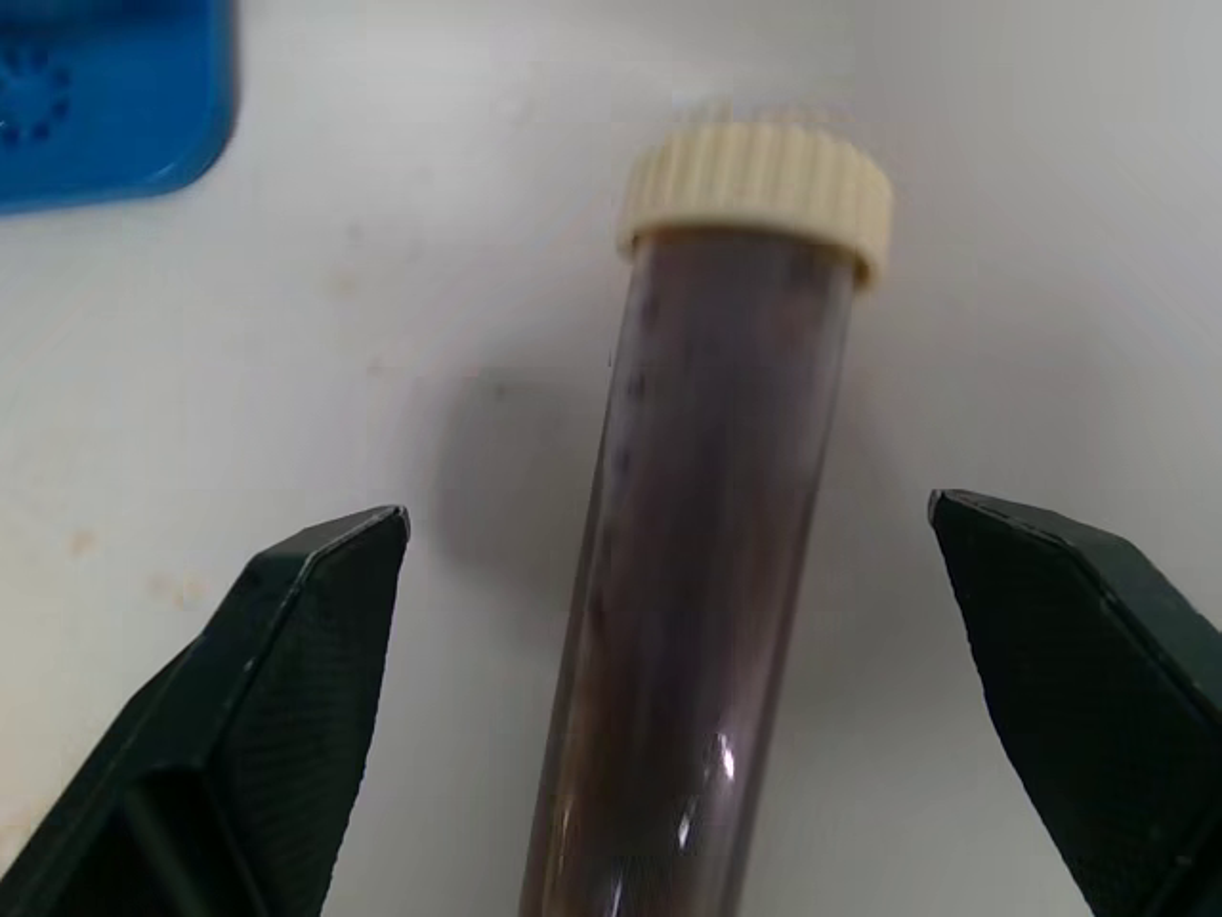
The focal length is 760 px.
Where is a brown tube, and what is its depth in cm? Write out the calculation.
Pixel: (718, 516)
Opposite edges: (588, 508), (806, 539)
Size in pixels = √((806 - 588)² + (539 - 508)²) = 220 px
True size ≈ 2.8 cm
Depth = focal length · true size / size in pixels = 760 · 2.8 / 220 = 9.7 cm
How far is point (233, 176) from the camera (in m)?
0.134
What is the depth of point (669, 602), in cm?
9.2
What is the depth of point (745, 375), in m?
0.091
